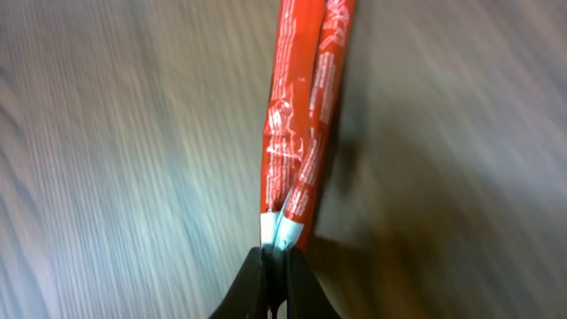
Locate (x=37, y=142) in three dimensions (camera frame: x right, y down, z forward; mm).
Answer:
(-133, -9, 156)

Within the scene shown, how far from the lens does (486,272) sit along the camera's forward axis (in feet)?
0.32

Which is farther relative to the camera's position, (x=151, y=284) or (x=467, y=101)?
(x=151, y=284)

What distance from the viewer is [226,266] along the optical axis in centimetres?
12.2

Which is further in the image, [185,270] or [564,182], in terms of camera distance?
[185,270]

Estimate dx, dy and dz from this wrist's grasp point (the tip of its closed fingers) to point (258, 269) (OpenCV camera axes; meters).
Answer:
(-0.006, -0.005, -0.019)

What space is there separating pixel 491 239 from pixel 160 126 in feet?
0.46

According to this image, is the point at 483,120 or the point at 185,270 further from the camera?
the point at 185,270

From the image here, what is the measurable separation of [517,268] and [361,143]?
0.215 ft

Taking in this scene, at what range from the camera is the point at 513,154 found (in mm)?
95

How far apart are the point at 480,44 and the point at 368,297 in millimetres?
99

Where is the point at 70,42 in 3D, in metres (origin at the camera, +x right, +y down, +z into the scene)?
(-0.112, -0.061, 0.151)

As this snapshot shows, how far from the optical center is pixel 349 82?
11.1 centimetres

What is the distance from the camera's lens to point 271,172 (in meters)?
0.10

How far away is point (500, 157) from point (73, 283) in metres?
0.20

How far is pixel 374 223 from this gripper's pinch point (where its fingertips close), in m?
0.04

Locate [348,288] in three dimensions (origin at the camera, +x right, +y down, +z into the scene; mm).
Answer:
(26, 49, 108)

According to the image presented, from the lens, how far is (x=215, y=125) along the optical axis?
0.13 metres

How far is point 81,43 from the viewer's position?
0.489ft

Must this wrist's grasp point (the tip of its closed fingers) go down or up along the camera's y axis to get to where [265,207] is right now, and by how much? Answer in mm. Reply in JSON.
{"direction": "up", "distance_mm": 18}

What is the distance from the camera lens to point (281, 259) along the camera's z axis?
88mm

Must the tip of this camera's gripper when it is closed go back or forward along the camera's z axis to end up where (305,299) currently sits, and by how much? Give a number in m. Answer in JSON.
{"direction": "back", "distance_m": 0.033}

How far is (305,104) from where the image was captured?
97 mm

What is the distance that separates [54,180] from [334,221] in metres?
0.15

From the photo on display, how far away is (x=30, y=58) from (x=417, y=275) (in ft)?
0.72
